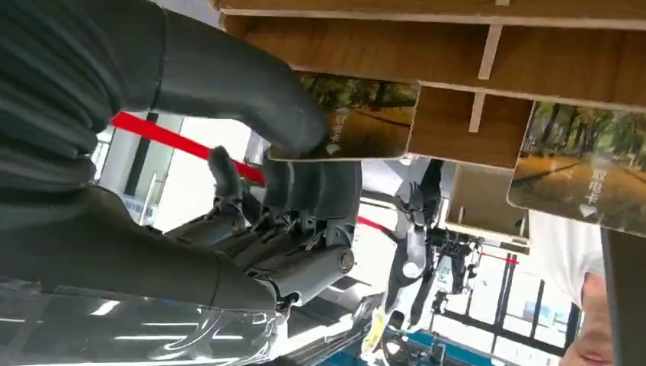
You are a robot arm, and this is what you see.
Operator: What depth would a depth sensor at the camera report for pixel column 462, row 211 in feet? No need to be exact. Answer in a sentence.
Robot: I'd estimate 8 ft.
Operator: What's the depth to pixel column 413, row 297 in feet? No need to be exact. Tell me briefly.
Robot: Looks like 6 ft.
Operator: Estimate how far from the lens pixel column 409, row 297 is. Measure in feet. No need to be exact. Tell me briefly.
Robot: About 6 ft from the camera.
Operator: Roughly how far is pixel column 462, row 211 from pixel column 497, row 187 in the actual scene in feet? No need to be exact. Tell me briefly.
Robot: Close to 1 ft.
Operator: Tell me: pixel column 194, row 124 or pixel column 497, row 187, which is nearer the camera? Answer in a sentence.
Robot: Pixel column 497, row 187 is the nearer one.
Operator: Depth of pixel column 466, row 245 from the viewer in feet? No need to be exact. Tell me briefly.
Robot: 14 ft.
